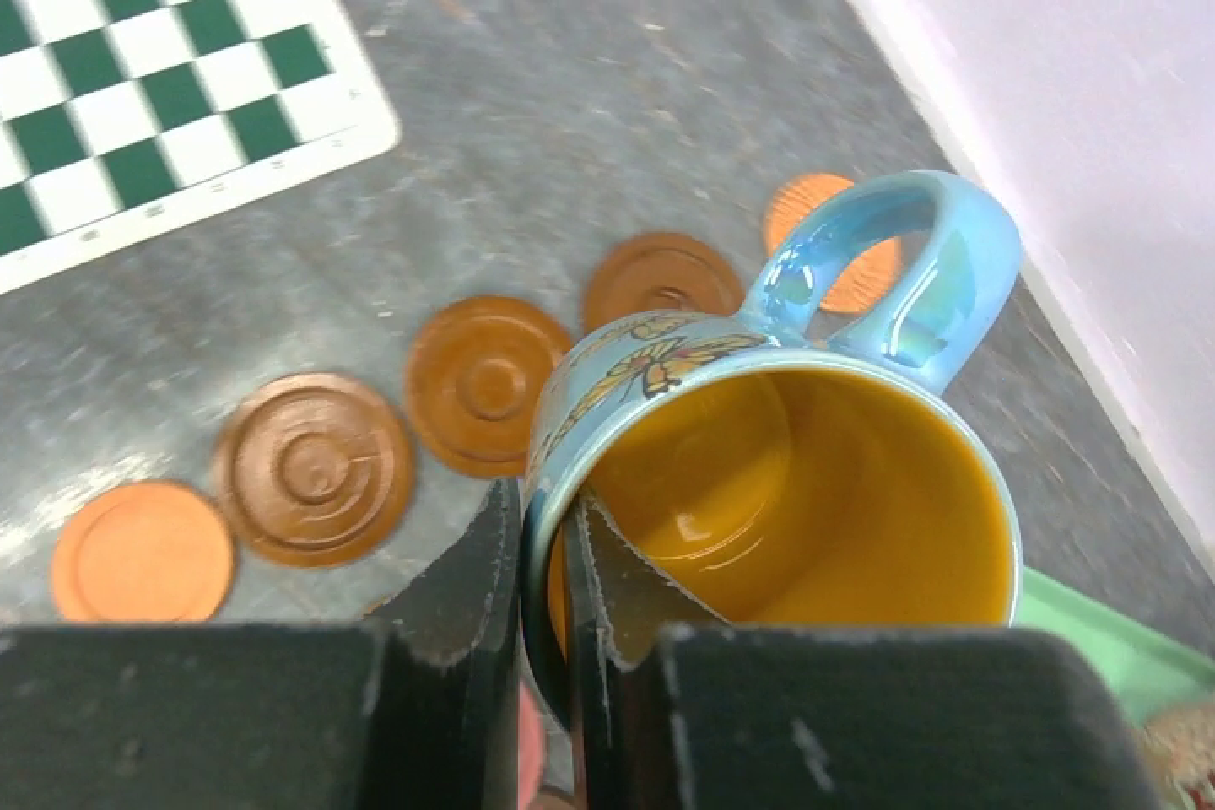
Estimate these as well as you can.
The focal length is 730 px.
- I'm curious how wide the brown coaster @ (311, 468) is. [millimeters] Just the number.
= 109
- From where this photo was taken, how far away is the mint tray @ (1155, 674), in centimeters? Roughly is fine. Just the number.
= 49
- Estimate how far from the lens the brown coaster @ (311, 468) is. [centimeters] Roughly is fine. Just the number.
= 41
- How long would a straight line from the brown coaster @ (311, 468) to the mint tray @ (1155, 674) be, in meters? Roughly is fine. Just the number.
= 0.57
